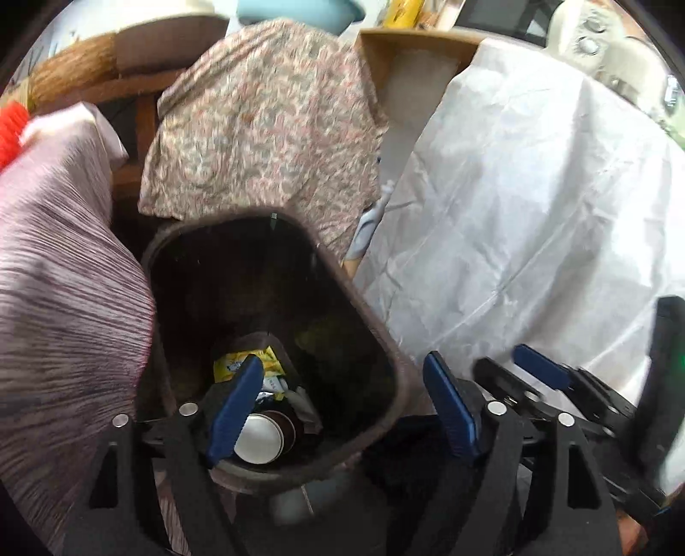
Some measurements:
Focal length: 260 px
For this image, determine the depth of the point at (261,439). 0.254m.
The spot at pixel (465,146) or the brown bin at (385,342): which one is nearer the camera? The brown bin at (385,342).
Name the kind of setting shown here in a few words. A cluttered, cloth-draped indoor space
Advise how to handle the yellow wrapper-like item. Pinch it gently by a raised edge and lift it straight up, since it looks thin and flexible.
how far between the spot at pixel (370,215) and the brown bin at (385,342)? 0.601m.
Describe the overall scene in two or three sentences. A dark, open bin with a few pieces of rubbish at the bottom stands among cloth-covered furniture. A floral cloth hangs behind it, a white sheet drapes down on the right, and a striped, pleated-looking fabric is on the left. Black gripper parts with blue pads are visible along the bottom and right of the view.
